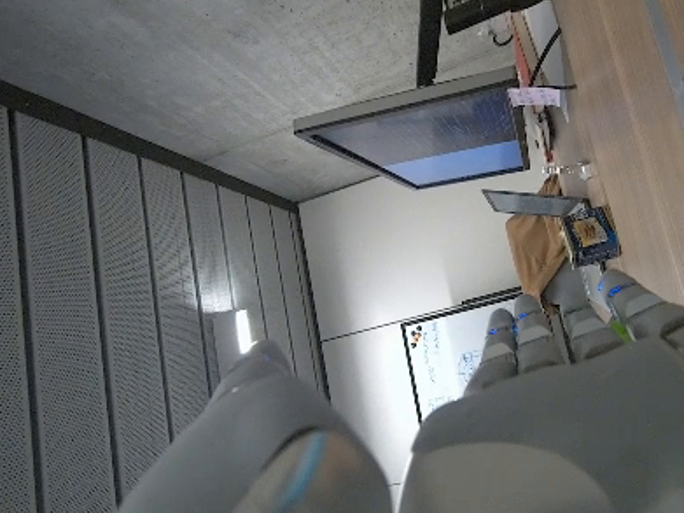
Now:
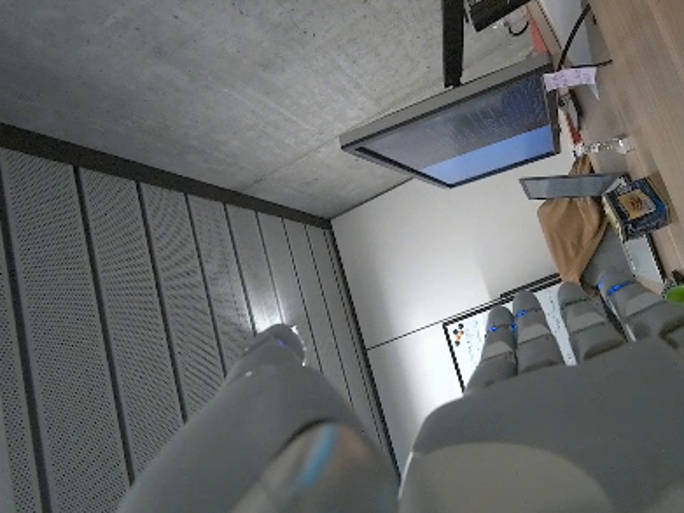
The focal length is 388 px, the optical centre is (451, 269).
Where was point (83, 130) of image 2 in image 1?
[23, 71]
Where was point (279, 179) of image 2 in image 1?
[244, 155]
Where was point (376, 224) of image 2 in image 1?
[345, 215]
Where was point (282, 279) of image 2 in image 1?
[238, 261]
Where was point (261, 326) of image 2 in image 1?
[209, 309]
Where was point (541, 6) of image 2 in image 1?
[525, 19]
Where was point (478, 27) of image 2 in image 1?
[450, 30]
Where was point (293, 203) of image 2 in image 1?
[258, 182]
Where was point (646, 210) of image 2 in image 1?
[598, 240]
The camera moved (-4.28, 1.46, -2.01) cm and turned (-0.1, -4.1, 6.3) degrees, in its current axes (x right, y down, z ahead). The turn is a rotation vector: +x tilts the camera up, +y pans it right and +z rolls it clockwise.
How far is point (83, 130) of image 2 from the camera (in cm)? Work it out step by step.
In image 1: (23, 71)
Lens distortion: small, but non-square pixels can throw off triangulation
Estimated depth ≈ 131.8 cm
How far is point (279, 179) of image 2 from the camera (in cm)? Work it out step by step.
In image 1: (244, 155)
Lens distortion: small, but non-square pixels can throw off triangulation
Estimated depth ≈ 204.0 cm
